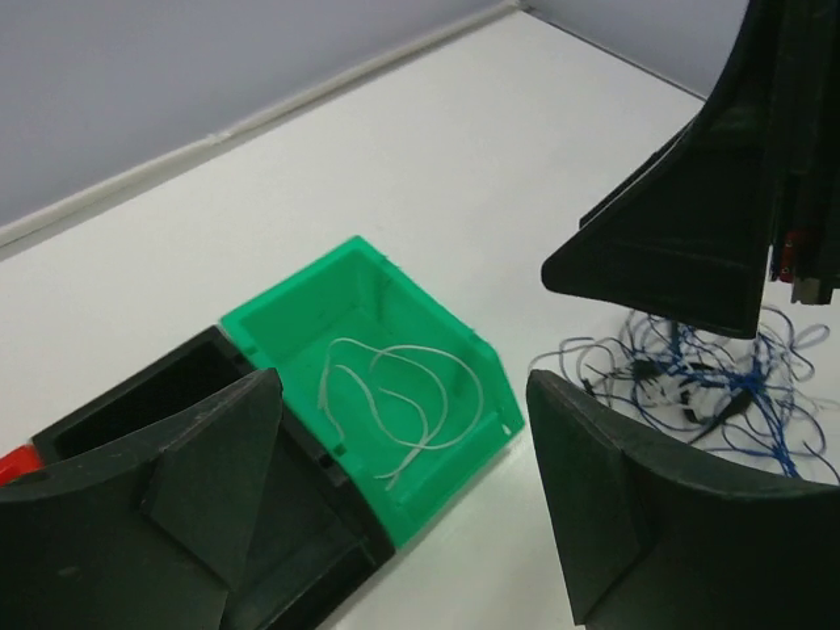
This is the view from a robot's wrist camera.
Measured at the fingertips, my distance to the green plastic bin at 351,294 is 10.5 inches.
